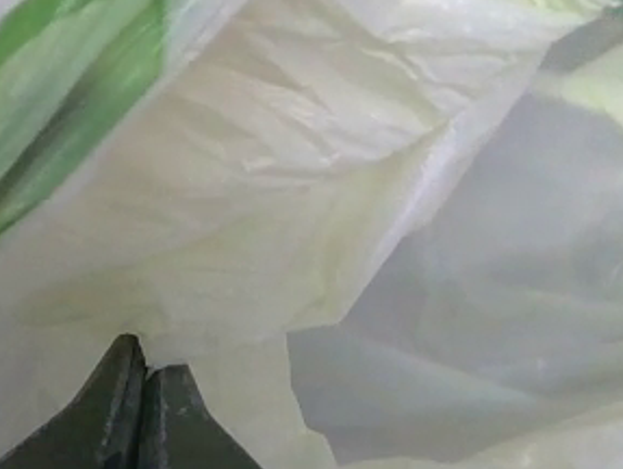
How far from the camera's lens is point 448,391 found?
0.236 meters

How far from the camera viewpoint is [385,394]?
230 mm

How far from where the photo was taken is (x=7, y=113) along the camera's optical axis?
0.161 m

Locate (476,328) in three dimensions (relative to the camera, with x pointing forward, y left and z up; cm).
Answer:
(24.3, -4.5, -2.6)

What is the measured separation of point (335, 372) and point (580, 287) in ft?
0.253

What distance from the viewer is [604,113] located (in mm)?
251

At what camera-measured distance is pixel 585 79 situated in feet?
0.810

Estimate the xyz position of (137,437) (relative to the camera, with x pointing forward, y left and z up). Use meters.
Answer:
(0.101, 0.021, -0.025)

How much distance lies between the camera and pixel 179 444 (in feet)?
0.311

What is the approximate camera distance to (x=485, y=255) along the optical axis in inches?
9.70

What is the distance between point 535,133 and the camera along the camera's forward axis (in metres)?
0.248

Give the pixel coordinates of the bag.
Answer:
[363,166]
